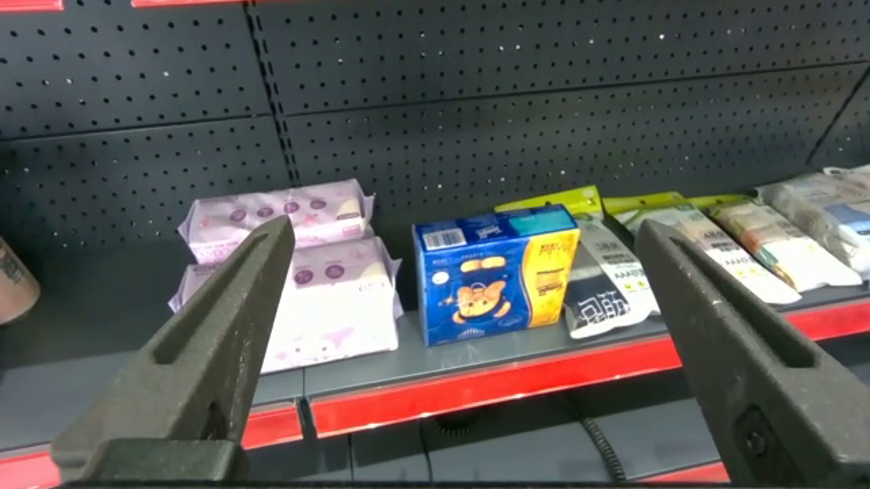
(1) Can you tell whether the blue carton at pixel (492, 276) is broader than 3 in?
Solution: Yes.
